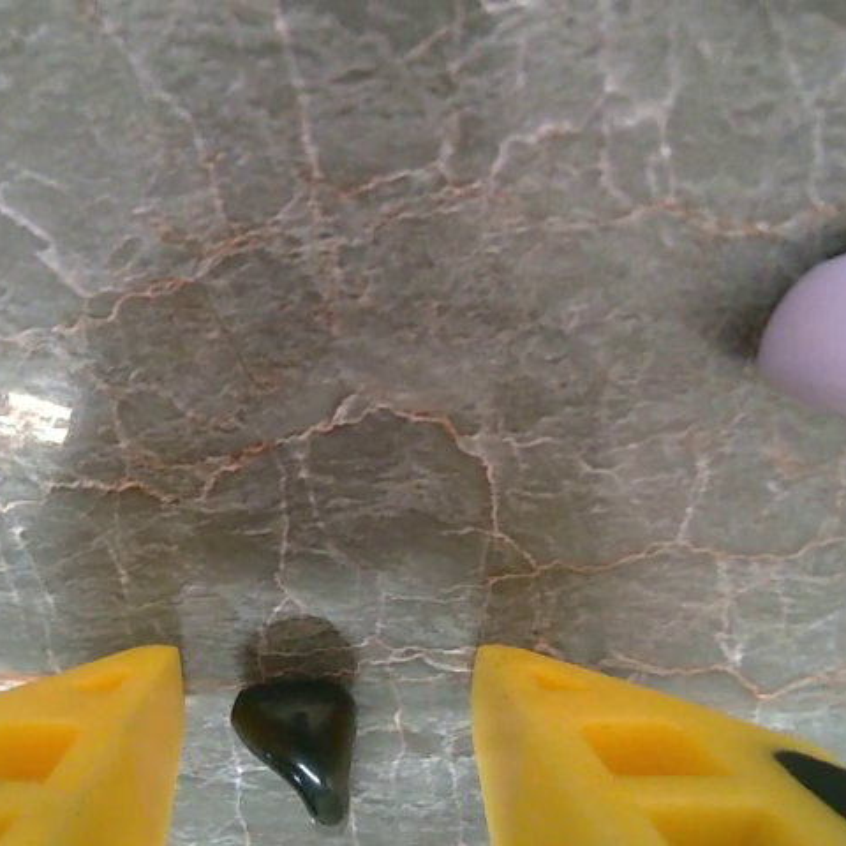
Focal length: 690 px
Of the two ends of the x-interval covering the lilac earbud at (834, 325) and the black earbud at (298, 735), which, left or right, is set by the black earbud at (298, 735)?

left

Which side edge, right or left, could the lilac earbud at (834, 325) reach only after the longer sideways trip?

left

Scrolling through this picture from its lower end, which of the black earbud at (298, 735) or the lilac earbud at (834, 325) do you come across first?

the black earbud

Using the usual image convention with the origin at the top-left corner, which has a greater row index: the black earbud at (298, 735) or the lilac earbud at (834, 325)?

the black earbud

